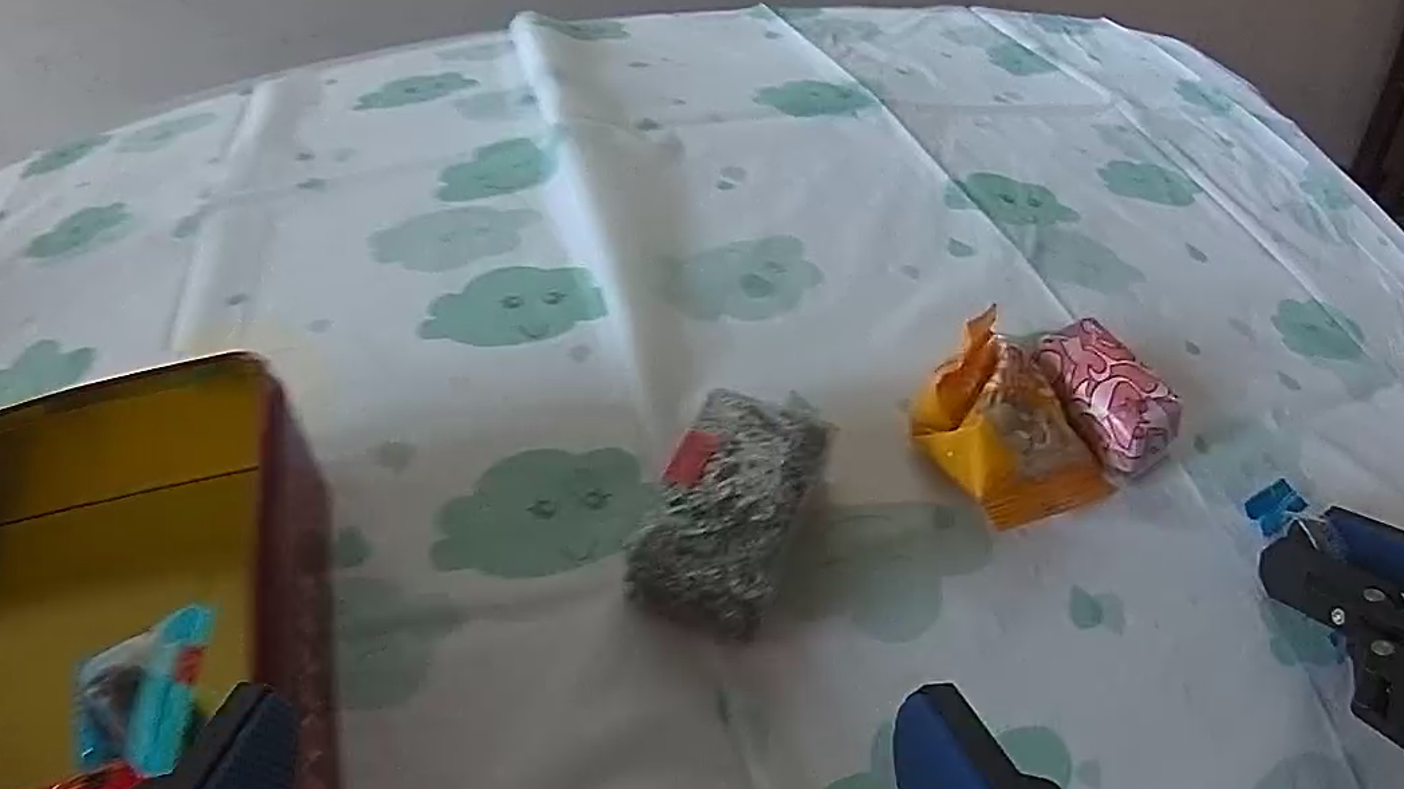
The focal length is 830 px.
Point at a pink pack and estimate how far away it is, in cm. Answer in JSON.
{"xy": [1112, 394], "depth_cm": 21.7}
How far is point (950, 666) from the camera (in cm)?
19.3
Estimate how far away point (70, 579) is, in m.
0.22
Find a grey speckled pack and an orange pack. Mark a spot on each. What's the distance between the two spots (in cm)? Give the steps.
Grey speckled pack: pixel (728, 507), depth ≈ 19.6 cm
Orange pack: pixel (1005, 427), depth ≈ 20.7 cm
Gap across the image ≈ 8.3 cm
Depth gap = 20.7 - 19.6 = 1.1 cm
Distance = √(gap across the image² + depth gap²) = √(8.3² + 1.1²) = 8.4 cm
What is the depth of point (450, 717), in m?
0.19
